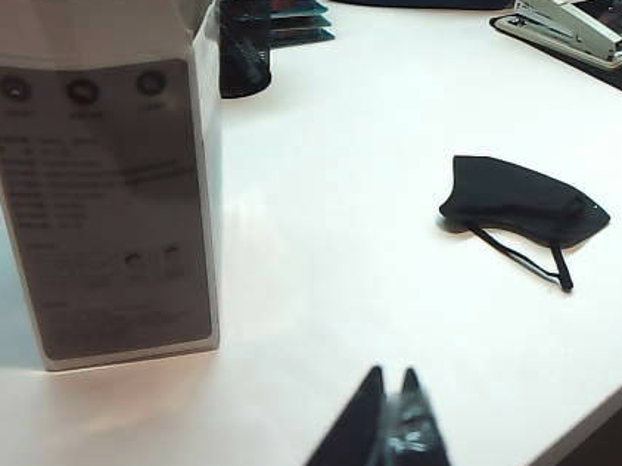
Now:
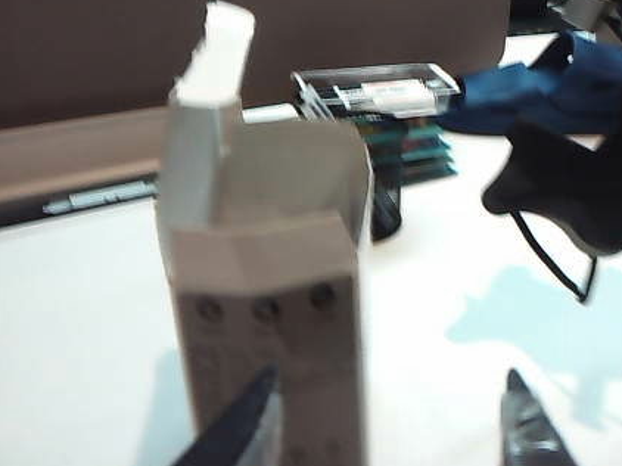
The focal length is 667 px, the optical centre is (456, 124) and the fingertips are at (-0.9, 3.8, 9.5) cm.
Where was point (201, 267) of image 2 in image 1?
[0, 33]
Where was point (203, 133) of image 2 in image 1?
out of view
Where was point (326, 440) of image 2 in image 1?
[163, 241]
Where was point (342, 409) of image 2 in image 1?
[180, 208]
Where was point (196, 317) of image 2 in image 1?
out of view
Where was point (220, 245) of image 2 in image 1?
[21, 6]
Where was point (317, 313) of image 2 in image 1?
[145, 98]
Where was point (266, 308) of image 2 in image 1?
[81, 87]
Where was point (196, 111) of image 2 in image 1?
out of view
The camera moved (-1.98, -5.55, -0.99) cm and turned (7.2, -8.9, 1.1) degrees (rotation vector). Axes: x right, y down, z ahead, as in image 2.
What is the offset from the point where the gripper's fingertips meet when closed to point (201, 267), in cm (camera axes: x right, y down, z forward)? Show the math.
Match in image 1: (0, 33)
Lens distortion: small
With the camera's turn undone = (0, 33) rotated by (-7.2, 8.9, -1.1) degrees = (141, 129)
Shift in y = 129 − 267 = -138 px
Pixels from centre = 129 − 124 = 5 px
Depth = (focal length × move down − pixels from centre × move ahead) ÷ shift = (667 × (-5.55) − 5 × (-0.99)) ÷ (-138) = (-3701.85 − (-4.95)) ÷ (-138) = -3696.9 ÷ (-138) = 26.8 cm
Right of the camera = (x − centre x) × depth ÷ focal length = (201 − 456) × 26.8 ÷ 667 = -10.2 cm
Down from the camera = (y − centre y) × depth ÷ focal length = (267 − 124) × 26.8 ÷ 667 = 5.7 cm
From the fingertips = (right, down, depth) − fingertips = (-10.2, 5.7, 26.8) − (-0.9, 3.8, 9.5) = (-9.3, 1.9, 17.3) cm
Between the fingers? no
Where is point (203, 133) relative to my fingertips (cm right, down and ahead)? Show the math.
Match in image 1: out of view, so can't triangulate
Depth by eye ≈ 26.2 cm
Right of the camera = (x − centre x) × depth ÷ focal length = (203 − 456) × 26.2 ÷ 667 = -9.9 cm
Down from the camera = (y − centre y) × depth ÷ focal length = (133 − 124) × 26.2 ÷ 667 = 0.4 cm
From the fingertips = (right, down, depth) − fingertips = (-9.9, 0.4, 26.2) − (-0.9, 3.8, 9.5) = (-9.0, -3.4, 16.7) cm
Between the fingers? no
